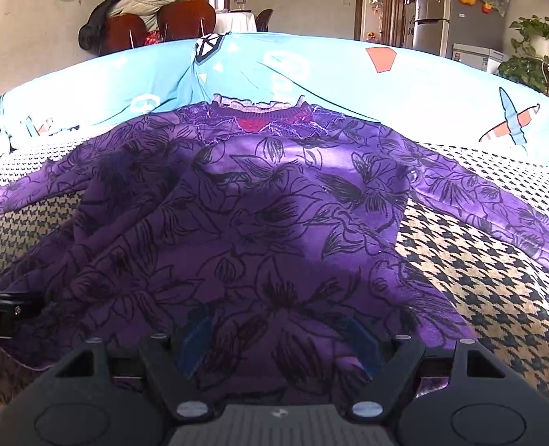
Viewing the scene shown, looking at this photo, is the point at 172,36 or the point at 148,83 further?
the point at 172,36

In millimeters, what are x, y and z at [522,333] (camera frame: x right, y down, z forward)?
(193, 80, 159)

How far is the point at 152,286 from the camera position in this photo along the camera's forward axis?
204 millimetres

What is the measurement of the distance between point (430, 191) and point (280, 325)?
0.248m

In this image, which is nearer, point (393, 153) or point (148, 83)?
point (393, 153)

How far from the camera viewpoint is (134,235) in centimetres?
23.1

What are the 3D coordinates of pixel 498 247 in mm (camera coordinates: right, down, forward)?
(235, 19, 247)

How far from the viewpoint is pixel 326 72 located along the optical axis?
0.486 m

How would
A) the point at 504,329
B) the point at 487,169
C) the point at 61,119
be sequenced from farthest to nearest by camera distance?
the point at 61,119 → the point at 487,169 → the point at 504,329

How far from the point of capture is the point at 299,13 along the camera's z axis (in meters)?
3.296

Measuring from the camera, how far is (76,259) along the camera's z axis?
210 millimetres

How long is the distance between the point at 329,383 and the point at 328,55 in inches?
20.58

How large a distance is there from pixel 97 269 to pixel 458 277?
300mm

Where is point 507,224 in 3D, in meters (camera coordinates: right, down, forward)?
(0.258, -0.006, 0.256)

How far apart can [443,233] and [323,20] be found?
4165mm

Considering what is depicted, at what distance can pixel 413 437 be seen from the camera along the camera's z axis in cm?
4.1

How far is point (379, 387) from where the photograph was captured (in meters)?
0.061

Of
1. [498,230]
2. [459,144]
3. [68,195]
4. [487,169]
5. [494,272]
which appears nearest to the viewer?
[494,272]

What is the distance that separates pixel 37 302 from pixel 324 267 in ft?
0.748

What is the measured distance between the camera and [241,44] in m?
0.491

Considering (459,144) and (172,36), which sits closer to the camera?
(459,144)

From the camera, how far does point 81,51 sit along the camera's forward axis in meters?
1.355

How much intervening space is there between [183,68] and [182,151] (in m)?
0.247
